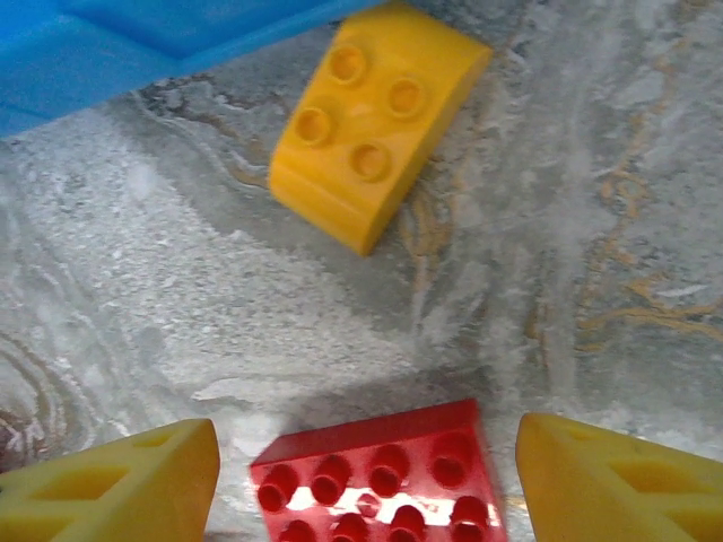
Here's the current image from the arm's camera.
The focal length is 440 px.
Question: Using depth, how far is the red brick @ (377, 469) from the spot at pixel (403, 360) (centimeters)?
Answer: They're about 3.0 centimeters apart.

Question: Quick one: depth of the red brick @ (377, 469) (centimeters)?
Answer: Close to 11.2 centimeters.

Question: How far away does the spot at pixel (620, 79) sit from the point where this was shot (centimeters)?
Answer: 10.6 centimeters or so.

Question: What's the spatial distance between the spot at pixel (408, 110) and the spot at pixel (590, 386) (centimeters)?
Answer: My estimate is 8.4 centimeters.

